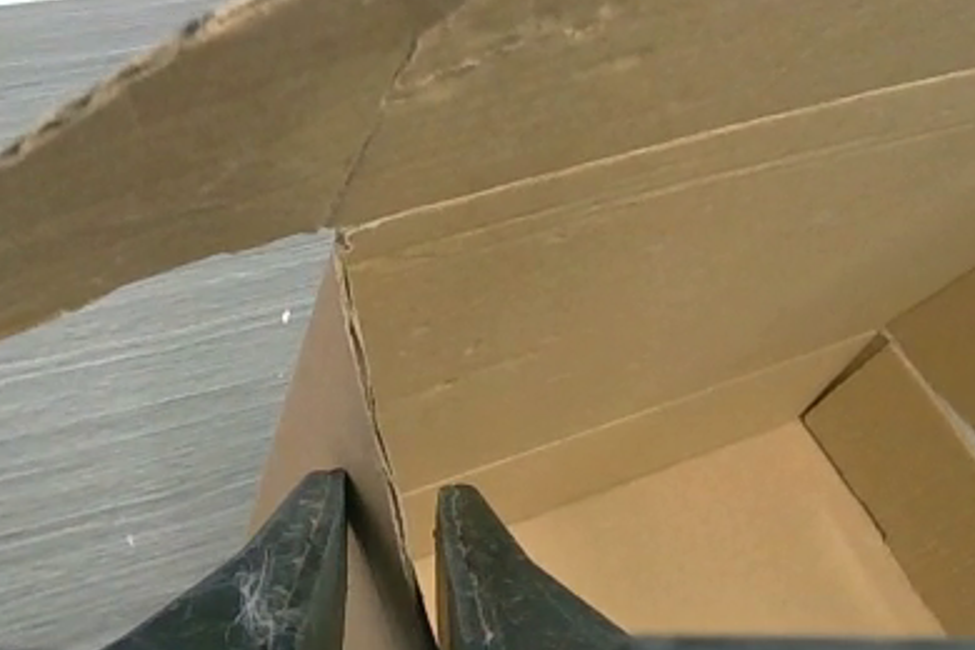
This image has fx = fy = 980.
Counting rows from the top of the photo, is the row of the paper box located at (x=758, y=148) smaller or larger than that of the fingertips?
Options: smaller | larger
smaller

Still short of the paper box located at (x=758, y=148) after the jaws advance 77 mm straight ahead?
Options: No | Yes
No

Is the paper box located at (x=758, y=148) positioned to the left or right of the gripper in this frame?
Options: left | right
right

